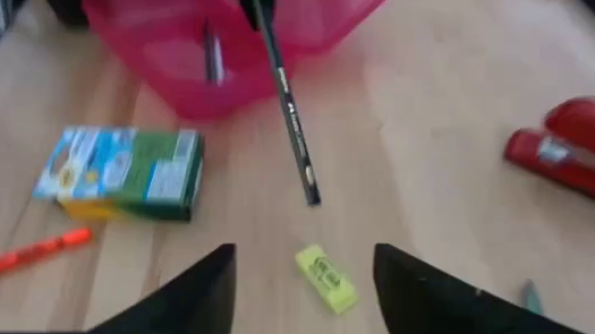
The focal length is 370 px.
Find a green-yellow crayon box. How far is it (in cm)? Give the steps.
Location: (122, 169)
Edge pixels: (51, 154), (200, 178)
Span in the image = √((200 − 51)² + (178 − 154)²) = 151 px
True span ≈ 12.1 cm
Depth = focal length × true span ÷ span in the image = 370 × 12.1 ÷ 151 = 29.6 cm
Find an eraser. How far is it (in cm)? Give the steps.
Location: (321, 276)
Edge pixels: (302, 250), (350, 307)
Span in the image = √((350 − 302)² + (307 − 250)²) = 75 px
True span ≈ 5.0 cm
Depth = focal length × true span ÷ span in the image = 370 × 5.0 ÷ 75 = 24.7 cm
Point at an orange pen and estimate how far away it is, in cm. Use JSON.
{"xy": [2, 262], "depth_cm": 26.0}
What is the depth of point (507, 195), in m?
0.296
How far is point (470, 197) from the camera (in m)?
0.295
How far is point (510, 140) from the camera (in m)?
0.321
